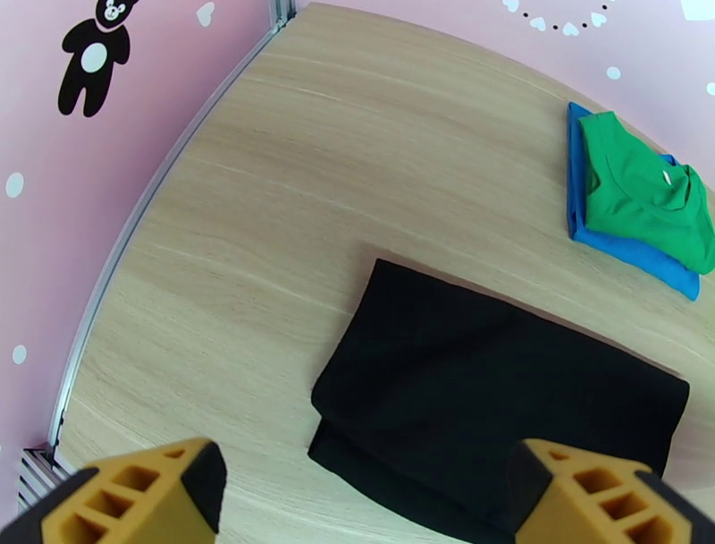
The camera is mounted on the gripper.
Does forward motion of 20 in put the gripper's fingertips on the near side of the point level with the green garment near <643, 199>?
A: No
B: Yes
A
The location of the green garment near <643, 199>: how do I move the black garment near <442, 375> there, using the camera's left/right, up/down and forward/back?
A: 10 in right; 7 in down; 1 in forward
B: 10 in left; 7 in down; 1 in forward
C: 10 in right; 7 in up; 1 in forward
D: 10 in left; 7 in up; 1 in forward
C
If the gripper's fingertips can go 6.6 in, is the cloth near <634, 251> too far away to reach in a straight line?
A: No
B: Yes
B
